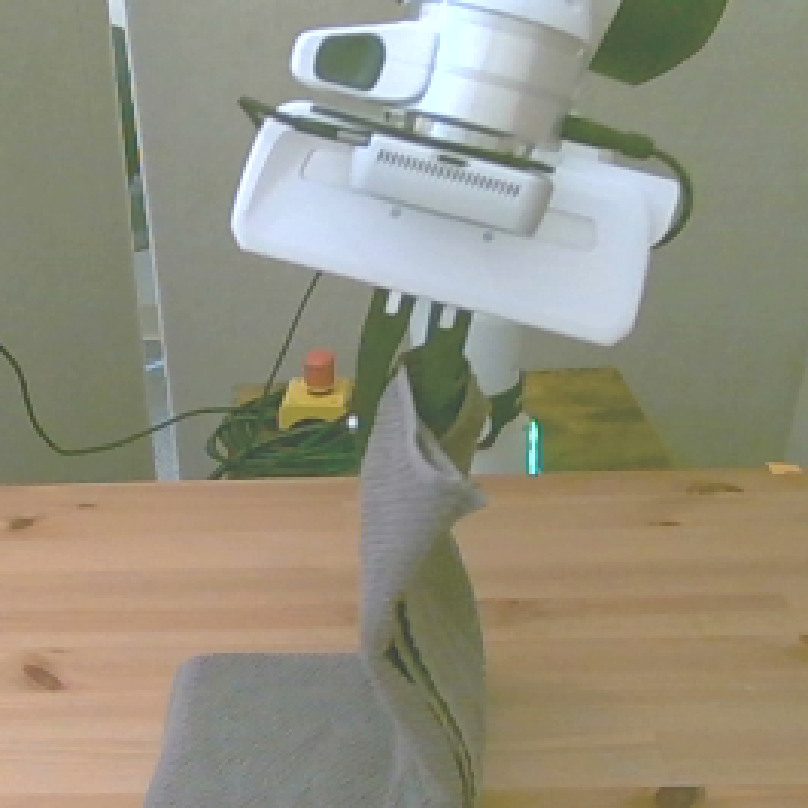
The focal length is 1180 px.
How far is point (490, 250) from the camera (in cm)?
55.7
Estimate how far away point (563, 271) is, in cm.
55.4
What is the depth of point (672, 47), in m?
0.600
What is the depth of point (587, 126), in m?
0.545
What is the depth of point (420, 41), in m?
0.516
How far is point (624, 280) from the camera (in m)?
0.550
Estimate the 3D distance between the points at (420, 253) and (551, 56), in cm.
10.2
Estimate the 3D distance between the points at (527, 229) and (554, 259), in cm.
1.9
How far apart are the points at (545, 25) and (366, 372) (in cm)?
17.5
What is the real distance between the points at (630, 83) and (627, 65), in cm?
1.9
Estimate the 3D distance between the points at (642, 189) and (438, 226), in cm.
9.3
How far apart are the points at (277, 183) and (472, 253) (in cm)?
9.9
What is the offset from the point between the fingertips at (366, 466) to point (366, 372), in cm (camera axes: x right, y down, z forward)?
-0.2, -4.5, -2.6
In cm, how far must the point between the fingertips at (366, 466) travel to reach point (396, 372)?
5.4
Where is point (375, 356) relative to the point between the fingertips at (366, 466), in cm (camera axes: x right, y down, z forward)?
0.3, -5.2, -2.9
